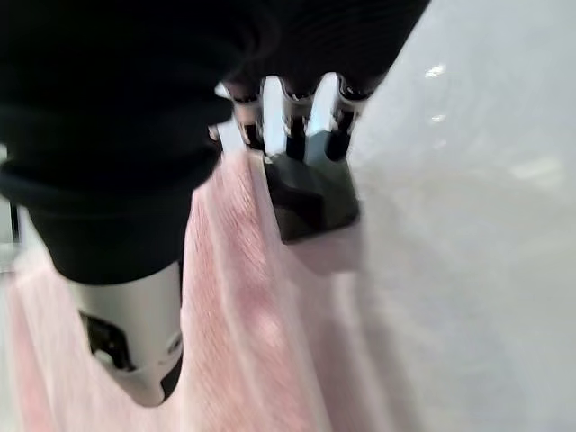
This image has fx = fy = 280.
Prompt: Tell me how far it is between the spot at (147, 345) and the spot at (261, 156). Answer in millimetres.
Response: 134

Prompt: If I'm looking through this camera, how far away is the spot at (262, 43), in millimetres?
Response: 63

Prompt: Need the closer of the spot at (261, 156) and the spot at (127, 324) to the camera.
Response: spot at (127, 324)

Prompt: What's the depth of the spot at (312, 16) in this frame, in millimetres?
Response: 64

